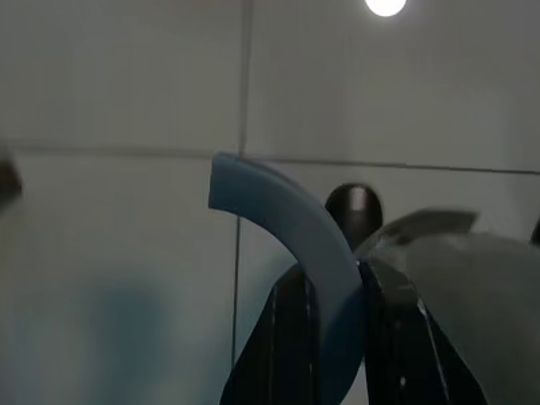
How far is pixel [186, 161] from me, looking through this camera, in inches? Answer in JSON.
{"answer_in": 23.8}
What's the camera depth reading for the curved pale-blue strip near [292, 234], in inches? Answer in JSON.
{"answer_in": 4.0}
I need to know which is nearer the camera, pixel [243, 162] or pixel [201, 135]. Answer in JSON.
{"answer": "pixel [243, 162]"}
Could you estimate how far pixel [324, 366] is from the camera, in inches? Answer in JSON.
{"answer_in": 3.8}
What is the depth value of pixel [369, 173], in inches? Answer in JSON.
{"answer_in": 23.8}
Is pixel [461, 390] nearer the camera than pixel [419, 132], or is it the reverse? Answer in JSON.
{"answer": "pixel [461, 390]"}
